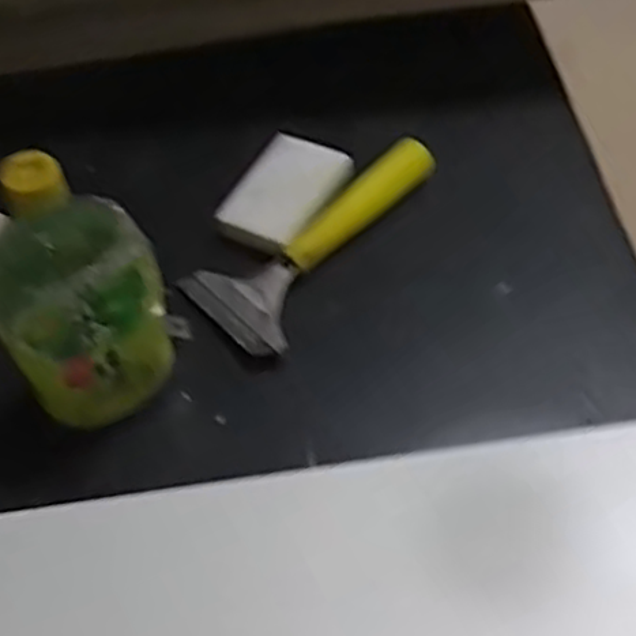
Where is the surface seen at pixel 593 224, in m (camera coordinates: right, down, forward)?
(0.199, -0.065, 0.681)

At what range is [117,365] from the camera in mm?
544

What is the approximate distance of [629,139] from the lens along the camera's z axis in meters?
1.900

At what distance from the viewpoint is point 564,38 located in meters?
1.951

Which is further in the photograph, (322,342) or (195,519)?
(322,342)

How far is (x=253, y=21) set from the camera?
82.2 cm

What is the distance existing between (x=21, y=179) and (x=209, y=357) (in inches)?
8.12

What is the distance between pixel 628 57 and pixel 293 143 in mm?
1483

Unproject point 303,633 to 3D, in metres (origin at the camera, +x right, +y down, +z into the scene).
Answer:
(-0.009, 0.188, 0.508)

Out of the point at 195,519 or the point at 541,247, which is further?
the point at 541,247

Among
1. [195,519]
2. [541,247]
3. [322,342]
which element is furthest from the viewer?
[541,247]

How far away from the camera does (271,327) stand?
2.006ft

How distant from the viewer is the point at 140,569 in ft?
1.699

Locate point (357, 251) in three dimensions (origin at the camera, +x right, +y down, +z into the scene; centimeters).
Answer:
(2.8, -4.7, 68.1)

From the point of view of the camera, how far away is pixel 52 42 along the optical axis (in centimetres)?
78.5

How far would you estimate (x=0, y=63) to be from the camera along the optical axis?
0.793 metres

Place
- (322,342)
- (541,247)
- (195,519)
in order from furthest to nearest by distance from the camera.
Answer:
(541,247)
(322,342)
(195,519)

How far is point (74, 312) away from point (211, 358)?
5.26 inches

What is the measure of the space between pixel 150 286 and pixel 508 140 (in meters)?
0.355

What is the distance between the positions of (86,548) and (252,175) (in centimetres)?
31.6

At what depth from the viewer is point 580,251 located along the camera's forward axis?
0.666 m

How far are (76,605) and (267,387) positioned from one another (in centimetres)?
18.7
